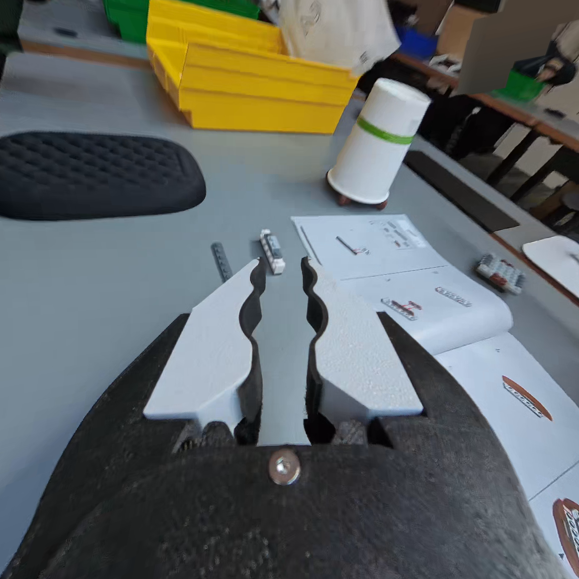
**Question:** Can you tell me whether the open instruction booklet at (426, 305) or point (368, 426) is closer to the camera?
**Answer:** point (368, 426)

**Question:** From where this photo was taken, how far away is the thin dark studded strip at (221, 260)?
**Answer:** 23.8 cm

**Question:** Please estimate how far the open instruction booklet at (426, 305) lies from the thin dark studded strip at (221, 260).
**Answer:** 19.7 cm

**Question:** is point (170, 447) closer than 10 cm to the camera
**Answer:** yes

